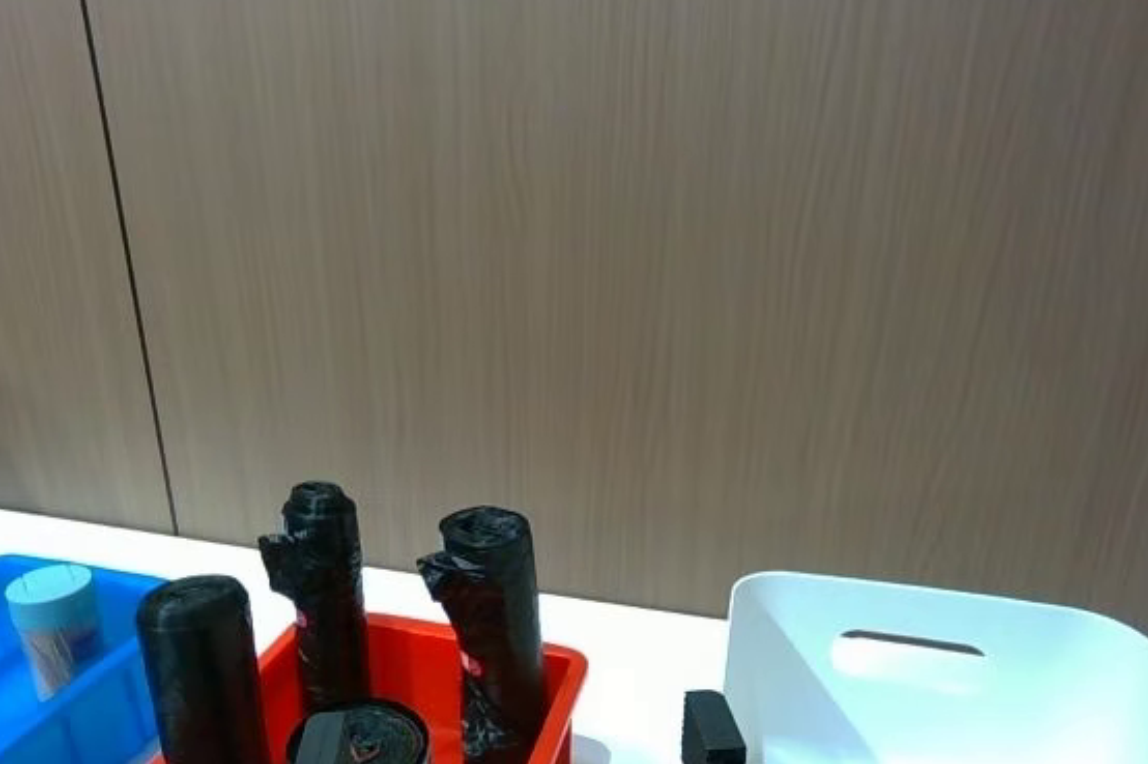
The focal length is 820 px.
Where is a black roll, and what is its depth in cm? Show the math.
Pixel: (195, 624)
Edge pixels: (163, 750), (264, 736)
Size in the image = √((264 − 163)² + (750 − 736)²) = 102 px
Actual size ≈ 4.1 cm
Distance = focal length × actual size / size in the image = 820 × 4.1 / 102 = 33.0 cm
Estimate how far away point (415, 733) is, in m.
0.26
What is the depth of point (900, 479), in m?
0.55
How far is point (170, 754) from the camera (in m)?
0.34
